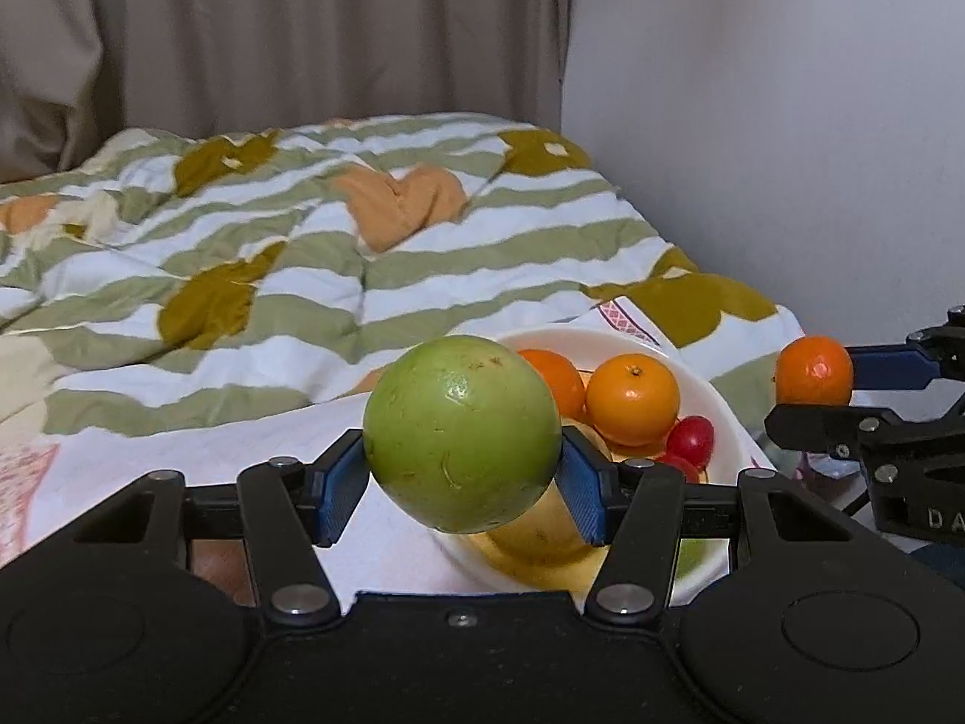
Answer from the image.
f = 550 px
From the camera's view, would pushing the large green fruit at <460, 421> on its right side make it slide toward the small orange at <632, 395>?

no

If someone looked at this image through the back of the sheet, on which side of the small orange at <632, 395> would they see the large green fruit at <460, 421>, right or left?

right

